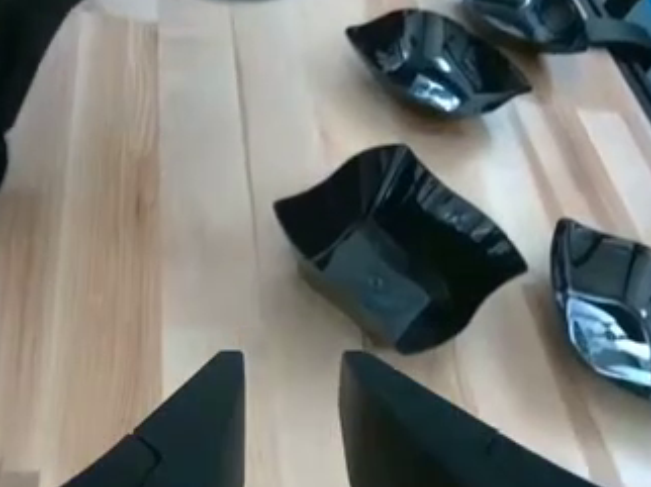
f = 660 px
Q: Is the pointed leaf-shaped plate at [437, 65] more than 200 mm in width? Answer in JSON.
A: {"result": false}
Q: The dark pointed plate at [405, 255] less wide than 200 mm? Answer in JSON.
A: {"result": true}
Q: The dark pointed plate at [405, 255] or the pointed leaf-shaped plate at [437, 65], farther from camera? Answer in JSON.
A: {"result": "pointed leaf-shaped plate"}
